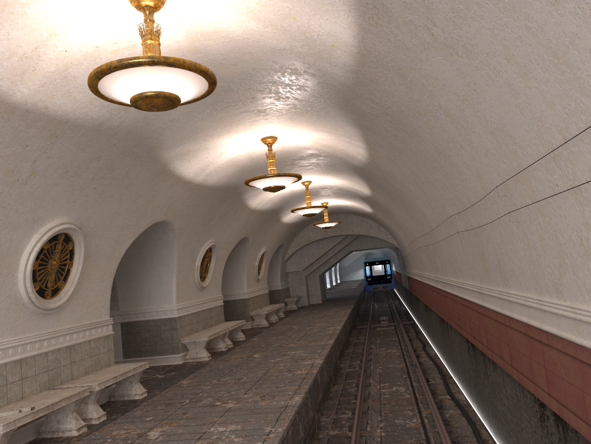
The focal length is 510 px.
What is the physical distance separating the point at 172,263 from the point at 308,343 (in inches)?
141

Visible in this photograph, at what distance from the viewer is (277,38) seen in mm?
4911

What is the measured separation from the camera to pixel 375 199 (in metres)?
14.5

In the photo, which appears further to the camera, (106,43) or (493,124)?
(106,43)

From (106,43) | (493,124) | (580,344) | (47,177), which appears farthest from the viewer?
(47,177)

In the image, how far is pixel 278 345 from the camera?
11.9 meters

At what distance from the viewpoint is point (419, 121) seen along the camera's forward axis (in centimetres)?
519

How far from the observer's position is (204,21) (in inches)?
184

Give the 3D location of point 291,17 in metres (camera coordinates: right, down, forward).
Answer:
(-0.03, -1.75, 4.37)

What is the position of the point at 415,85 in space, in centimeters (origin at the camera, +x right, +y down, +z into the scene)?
(104, -117, 441)

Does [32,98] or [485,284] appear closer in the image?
[32,98]

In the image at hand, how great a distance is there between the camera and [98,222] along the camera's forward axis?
7444 millimetres

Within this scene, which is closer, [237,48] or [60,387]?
[237,48]

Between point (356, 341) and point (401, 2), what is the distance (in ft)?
52.3

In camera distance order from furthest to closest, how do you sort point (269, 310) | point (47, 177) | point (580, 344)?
point (269, 310), point (47, 177), point (580, 344)

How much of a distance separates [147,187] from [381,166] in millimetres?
4040

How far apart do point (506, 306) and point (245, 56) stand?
3.79m

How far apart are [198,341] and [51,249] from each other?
454 centimetres

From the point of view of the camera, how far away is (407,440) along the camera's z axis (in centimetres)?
799

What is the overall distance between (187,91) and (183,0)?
2.77 ft

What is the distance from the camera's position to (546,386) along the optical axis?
14.1 ft

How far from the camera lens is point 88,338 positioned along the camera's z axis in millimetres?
7527

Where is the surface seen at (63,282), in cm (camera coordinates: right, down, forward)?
(-315, 83, 695)
